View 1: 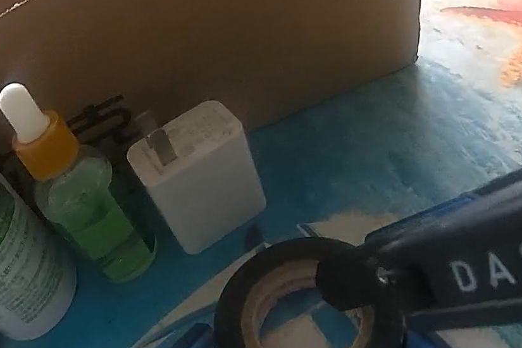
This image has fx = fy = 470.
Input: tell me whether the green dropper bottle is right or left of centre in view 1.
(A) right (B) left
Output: (B) left
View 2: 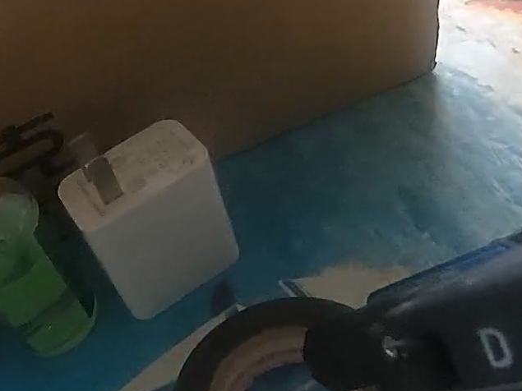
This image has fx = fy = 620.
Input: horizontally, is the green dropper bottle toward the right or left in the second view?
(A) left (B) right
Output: (A) left
